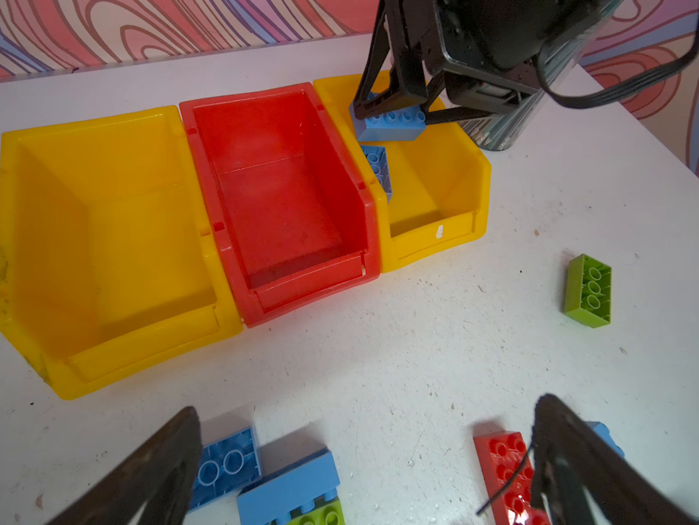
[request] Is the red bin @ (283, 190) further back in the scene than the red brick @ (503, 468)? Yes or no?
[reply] Yes
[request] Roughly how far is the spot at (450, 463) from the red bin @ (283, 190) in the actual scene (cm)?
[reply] Approx. 28.0 centimetres
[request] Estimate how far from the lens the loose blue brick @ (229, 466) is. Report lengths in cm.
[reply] Approx. 7.3 centimetres
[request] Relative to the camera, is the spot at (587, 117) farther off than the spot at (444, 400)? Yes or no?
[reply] Yes
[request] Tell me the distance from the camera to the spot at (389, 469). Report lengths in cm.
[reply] Approx. 23.0 centimetres
